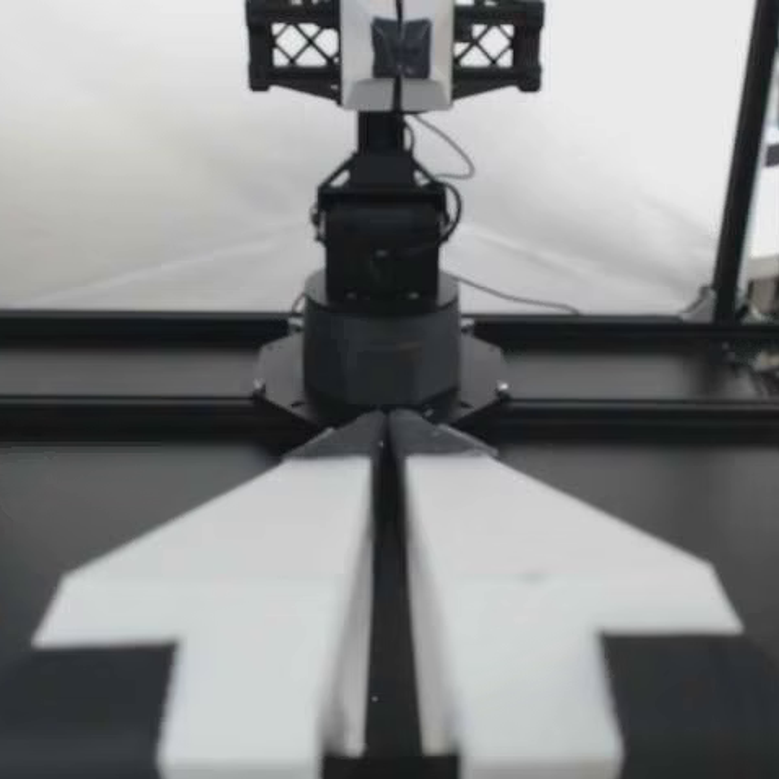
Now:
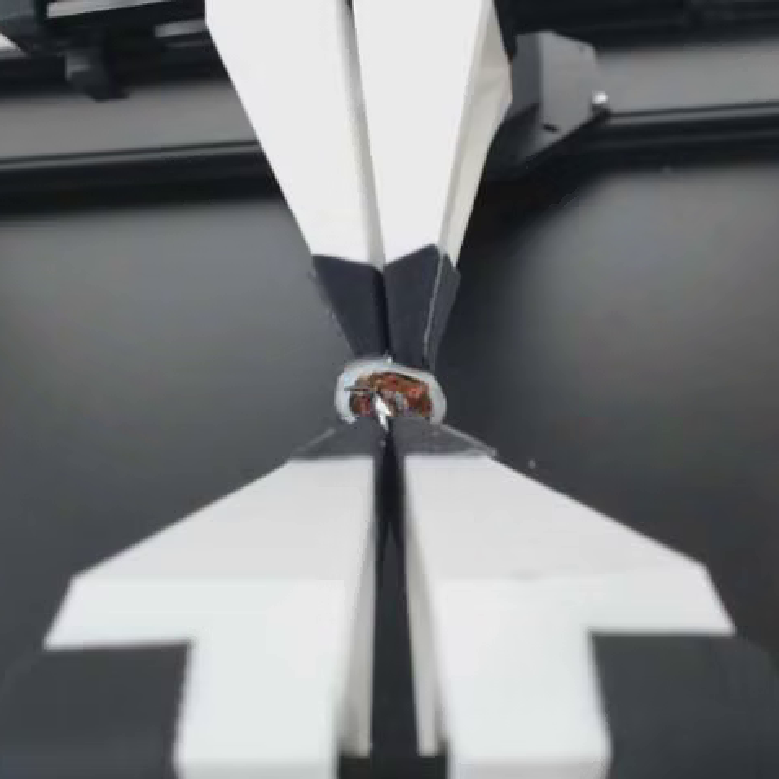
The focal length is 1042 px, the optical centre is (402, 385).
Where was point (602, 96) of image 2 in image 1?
[504, 385]
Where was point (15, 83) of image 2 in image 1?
[40, 337]
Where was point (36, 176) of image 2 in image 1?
[58, 411]
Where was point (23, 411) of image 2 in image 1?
[42, 586]
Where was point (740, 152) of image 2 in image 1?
[607, 435]
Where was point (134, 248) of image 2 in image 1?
[134, 471]
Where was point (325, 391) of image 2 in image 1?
hidden
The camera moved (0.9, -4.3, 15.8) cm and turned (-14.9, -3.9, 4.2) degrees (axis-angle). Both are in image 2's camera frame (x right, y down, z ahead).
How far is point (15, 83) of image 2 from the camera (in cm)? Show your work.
In image 1: (40, 337)
Lens distortion: small
Without the rotation = (40, 337) rotated by (14.9, 3.9, -4.2) degrees = (92, 85)
Parallax in x = 92 - 15 = 77 px
Pixels from centre = 92 - 402 = -310 px
Depth = (focal length * move right - pixels from centre * move ahead) / parallax = (1042 * 0.9 - (-310) * 15.8) / 77 = (937.8 - (-4898)) / 77 = 5835.8 / 77 = 75.8 cm
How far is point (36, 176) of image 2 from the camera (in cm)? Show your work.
In image 1: (58, 411)
Lens distortion: small
Without the rotation = (58, 411) rotated by (14.9, 3.9, -4.2) degrees = (121, 161)
Parallax in x = 121 - 36 = 85 px
Pixels from centre = 121 - 402 = -281 px
Depth = (focal length * move right - pixels from centre * move ahead) / parallax = (1042 * 0.9 - (-281) * 15.8) / 85 = (937.8 - (-4439.8)) / 85 = 5377.6 / 85 = 63.3 cm
